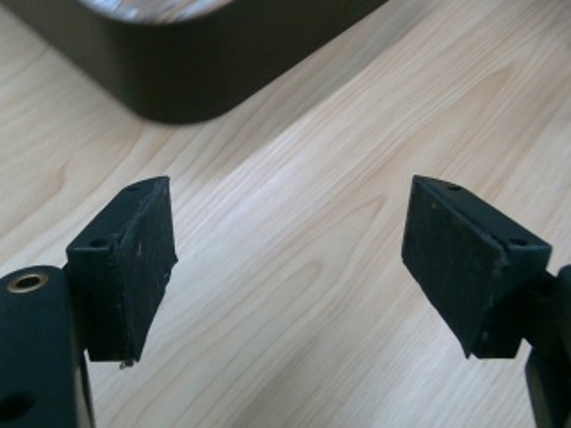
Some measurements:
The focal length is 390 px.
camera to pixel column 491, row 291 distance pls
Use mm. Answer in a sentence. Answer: The depth of pixel column 491, row 291 is 77 millimetres.
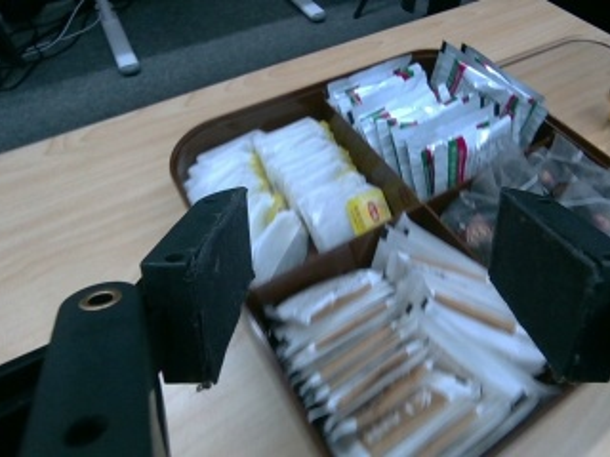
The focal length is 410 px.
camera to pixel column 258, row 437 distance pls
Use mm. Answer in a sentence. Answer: The depth of pixel column 258, row 437 is 225 millimetres.
